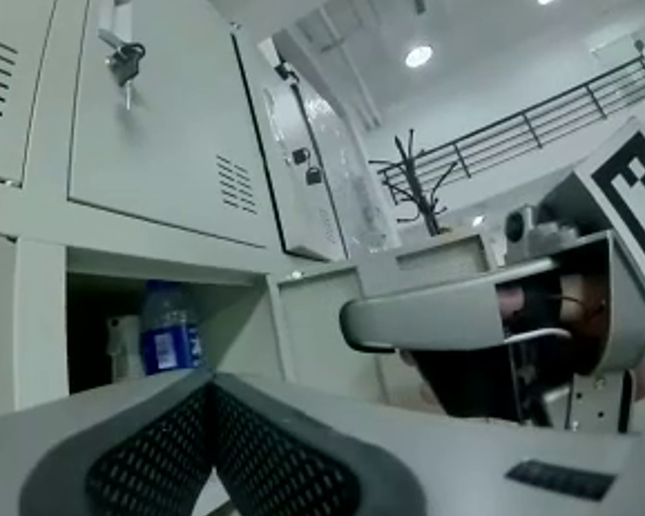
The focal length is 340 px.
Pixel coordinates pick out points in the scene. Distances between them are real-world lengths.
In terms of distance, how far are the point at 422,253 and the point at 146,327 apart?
1.024 feet

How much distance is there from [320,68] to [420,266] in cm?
487.0

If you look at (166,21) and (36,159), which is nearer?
(36,159)

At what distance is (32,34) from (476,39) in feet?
20.152

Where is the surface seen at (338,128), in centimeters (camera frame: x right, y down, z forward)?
(6.4, -41.7, 106.7)

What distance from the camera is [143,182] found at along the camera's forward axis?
22.9cm

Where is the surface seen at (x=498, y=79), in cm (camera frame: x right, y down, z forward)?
(311.2, -280.6, 517.8)

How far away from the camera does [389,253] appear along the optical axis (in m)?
0.388

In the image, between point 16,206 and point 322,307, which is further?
point 322,307

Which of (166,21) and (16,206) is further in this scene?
(166,21)

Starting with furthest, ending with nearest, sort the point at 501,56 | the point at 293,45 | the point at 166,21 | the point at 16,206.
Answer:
the point at 501,56 → the point at 293,45 → the point at 166,21 → the point at 16,206

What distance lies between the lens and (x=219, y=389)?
4.03 inches

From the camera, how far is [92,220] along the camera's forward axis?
177 mm

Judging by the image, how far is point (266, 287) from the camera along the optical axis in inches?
15.73

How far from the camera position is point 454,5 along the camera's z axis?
400.9 cm

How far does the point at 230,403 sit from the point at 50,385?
11.3 cm

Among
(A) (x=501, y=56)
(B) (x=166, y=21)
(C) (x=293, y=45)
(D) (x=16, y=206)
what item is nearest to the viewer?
(D) (x=16, y=206)

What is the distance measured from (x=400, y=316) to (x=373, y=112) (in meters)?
6.315

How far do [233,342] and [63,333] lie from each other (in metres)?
0.276

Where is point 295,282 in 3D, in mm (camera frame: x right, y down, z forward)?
(-30, 28, 389)

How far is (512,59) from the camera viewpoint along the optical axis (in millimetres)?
4962

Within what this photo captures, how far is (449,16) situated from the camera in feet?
13.716

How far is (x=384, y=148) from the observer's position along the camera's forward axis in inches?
236.24
